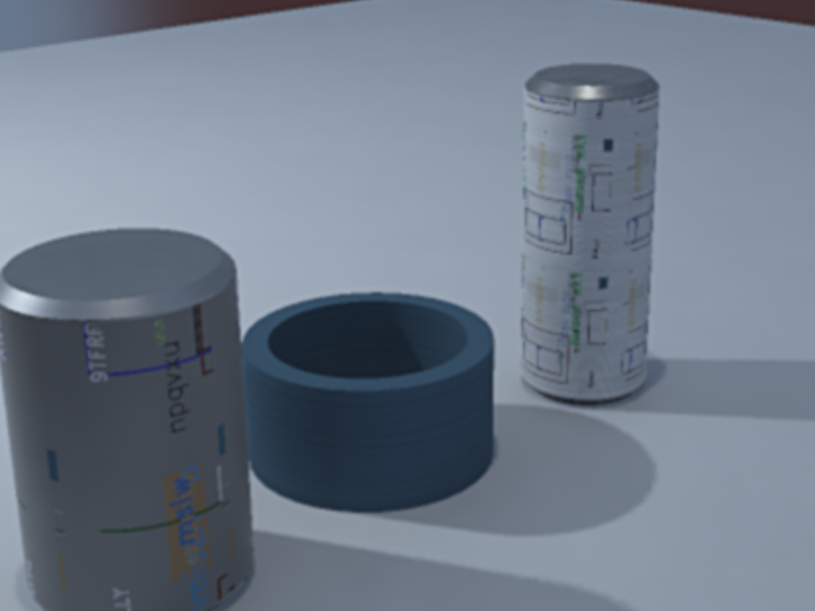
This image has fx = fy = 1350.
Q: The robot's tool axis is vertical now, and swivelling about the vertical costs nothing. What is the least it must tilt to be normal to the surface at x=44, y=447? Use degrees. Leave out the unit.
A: 90
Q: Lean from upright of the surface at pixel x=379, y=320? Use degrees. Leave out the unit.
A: 0
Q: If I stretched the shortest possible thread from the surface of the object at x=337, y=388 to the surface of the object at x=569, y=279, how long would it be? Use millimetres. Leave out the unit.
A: 34
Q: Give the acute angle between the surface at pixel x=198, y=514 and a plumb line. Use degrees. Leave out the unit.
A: 0
